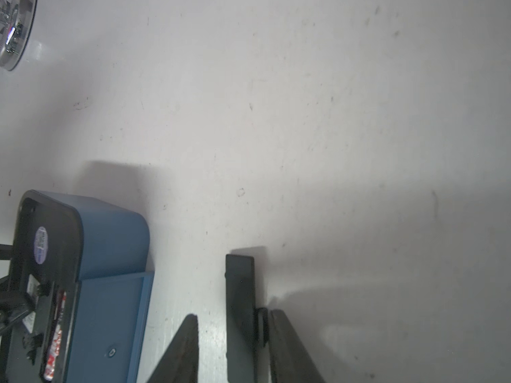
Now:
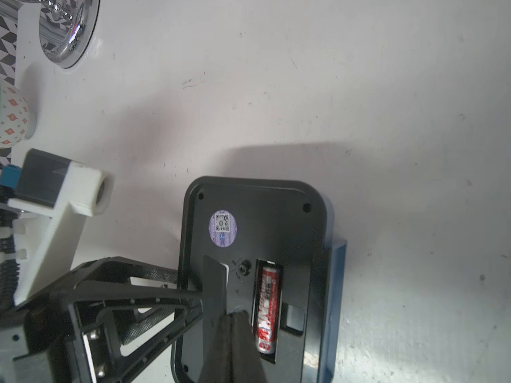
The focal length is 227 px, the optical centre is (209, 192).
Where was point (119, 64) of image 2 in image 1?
[40, 74]
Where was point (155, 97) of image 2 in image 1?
[56, 114]
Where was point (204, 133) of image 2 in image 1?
[79, 159]
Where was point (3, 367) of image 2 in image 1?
out of view
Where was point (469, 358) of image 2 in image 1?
out of view
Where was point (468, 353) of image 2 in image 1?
out of view
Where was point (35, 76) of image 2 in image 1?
out of view
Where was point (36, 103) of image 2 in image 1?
out of view
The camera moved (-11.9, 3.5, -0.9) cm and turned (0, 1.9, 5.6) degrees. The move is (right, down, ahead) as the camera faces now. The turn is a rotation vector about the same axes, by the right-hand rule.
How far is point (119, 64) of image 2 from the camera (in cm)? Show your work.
In image 1: (40, 74)
Lens distortion: small, but non-square pixels can throw off triangulation
Estimated depth ≈ 28.2 cm
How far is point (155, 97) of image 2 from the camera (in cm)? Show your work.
In image 1: (56, 114)
Lens distortion: small, but non-square pixels can throw off triangulation
Estimated depth ≈ 24.3 cm
